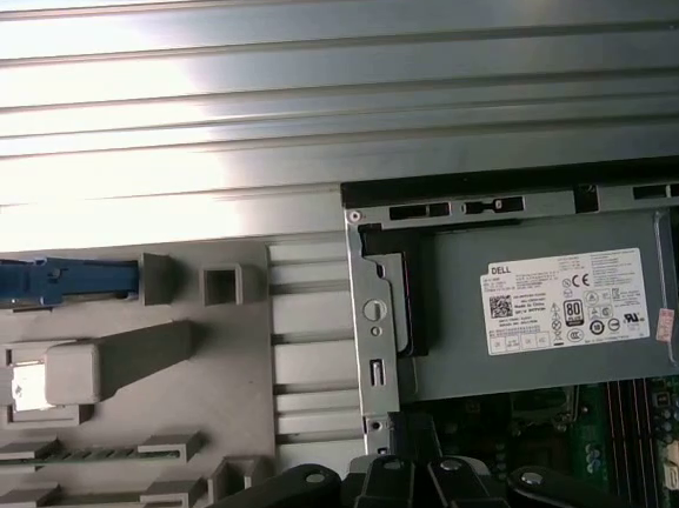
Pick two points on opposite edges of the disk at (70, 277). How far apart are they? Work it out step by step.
True span ≈ 2.2 cm
Opposite edges: (70, 259), (70, 299)
Span in pixels = 299 − 259 = 40 px
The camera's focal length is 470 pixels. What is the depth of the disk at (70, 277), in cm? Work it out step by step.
Distance from the camera = focal length × true span ÷ span in pixels = 470 × 2.2 ÷ 40 = 25.9 cm
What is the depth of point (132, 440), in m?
0.361
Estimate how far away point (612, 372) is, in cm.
21.7
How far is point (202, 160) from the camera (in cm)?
37.5
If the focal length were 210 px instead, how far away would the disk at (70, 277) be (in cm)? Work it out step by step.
Distance from the camera = focal length × true span ÷ span in pixels = 210 × 2.2 ÷ 40 = 11.6 cm
